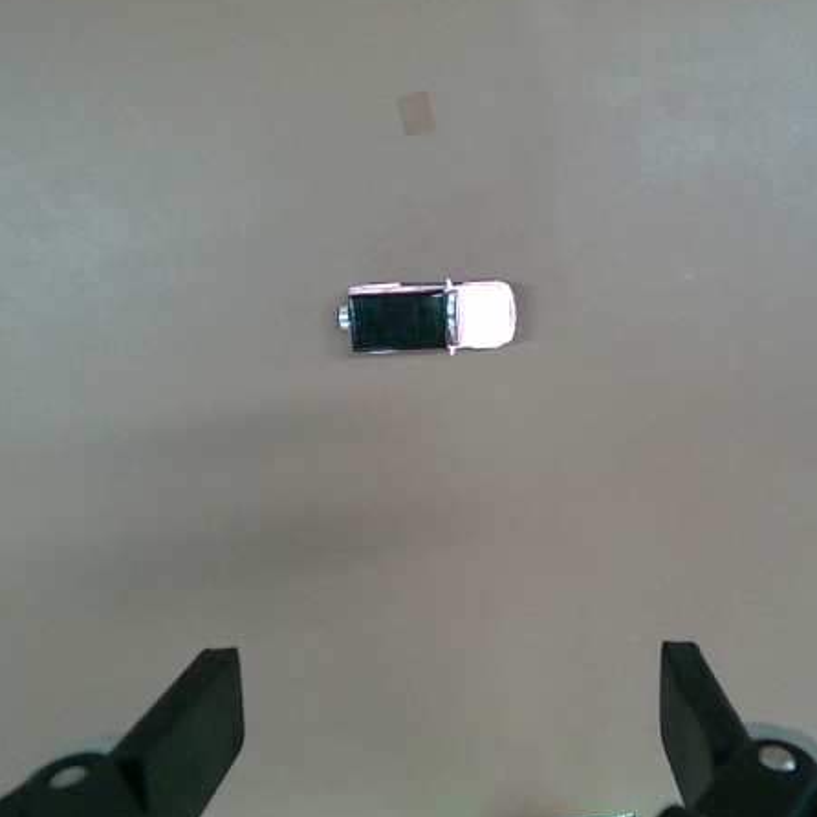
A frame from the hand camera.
> Should the arm shift up or down, in the image from its camera, to be aimed at the jeep at [429, 317]?
up
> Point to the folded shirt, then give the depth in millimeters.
no folded shirt visible
